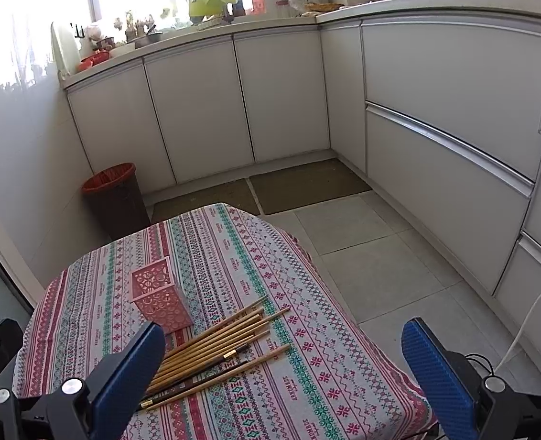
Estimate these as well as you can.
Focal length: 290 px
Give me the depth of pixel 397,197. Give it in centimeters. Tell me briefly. From where the picture was taken, pixel 397,197 is about 97.9 cm away.
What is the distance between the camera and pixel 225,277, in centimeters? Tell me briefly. From where the picture was taken, pixel 225,277 is about 55.1 cm away.
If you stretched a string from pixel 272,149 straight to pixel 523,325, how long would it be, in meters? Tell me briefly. A string stretched from pixel 272,149 to pixel 523,325 would measure 1.276 m.
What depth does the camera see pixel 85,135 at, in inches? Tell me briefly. The distance from the camera to pixel 85,135 is 45.3 in.
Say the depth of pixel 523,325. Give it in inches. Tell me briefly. From the viewpoint of this photo, pixel 523,325 is 14.7 in away.
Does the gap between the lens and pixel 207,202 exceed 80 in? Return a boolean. False
